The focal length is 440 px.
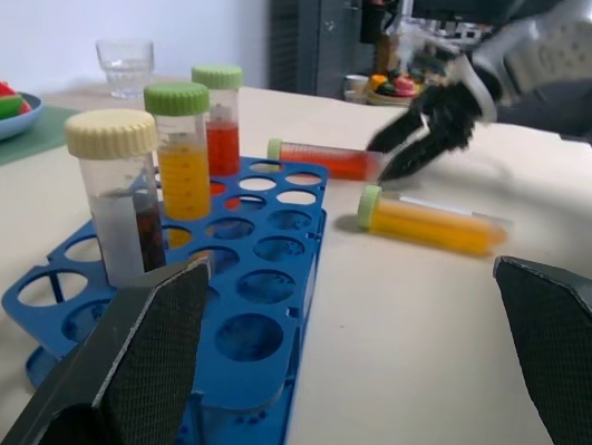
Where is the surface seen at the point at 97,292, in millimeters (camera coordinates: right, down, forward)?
(-92, 33, 205)

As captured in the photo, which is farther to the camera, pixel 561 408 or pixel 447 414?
pixel 447 414

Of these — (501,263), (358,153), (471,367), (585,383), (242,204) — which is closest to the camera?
(585,383)

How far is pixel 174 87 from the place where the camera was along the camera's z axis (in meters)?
0.25

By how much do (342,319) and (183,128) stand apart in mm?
145

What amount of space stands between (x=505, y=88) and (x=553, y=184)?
0.14 m

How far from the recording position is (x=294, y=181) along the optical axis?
0.35 metres

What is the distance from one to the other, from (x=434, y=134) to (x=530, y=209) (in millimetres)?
117

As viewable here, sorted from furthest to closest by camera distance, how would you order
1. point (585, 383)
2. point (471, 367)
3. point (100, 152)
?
point (471, 367)
point (100, 152)
point (585, 383)

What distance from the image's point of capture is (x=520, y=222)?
385 mm

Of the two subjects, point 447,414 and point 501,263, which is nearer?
point 501,263

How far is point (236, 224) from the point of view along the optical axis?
27.4 centimetres

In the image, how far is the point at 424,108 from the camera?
43.6 cm

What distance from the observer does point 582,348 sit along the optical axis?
67 mm

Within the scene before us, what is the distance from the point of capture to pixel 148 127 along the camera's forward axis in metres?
0.18

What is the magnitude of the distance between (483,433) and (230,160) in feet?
0.79

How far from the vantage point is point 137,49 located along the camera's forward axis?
2.384ft

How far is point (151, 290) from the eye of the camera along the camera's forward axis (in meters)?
0.07

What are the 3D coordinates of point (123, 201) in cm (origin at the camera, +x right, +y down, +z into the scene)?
(-7.4, -0.9, 19.0)

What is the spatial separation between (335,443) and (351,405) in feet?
0.07

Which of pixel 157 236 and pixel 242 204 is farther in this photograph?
pixel 242 204

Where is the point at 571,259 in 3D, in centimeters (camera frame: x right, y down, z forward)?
(21.9, 2.9, 33.5)
